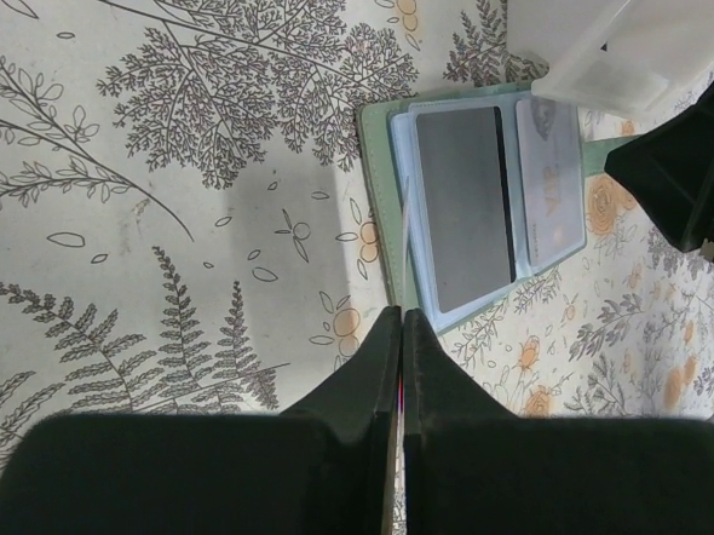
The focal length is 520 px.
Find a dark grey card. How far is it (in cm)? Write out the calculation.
Position in the image: (460, 133)
Opposite edges: (457, 110), (475, 299)
Apparent span = √((475 - 457)² + (299 - 110)²) = 190 px
True span ≈ 8.5 cm
Depth = focal length · true span / apparent span = 520 · 8.5 / 190 = 23.3 cm
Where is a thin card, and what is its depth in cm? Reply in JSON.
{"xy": [546, 118], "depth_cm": 27.0}
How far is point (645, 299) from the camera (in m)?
0.402
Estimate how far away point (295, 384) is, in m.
0.191
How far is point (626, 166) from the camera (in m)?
0.269
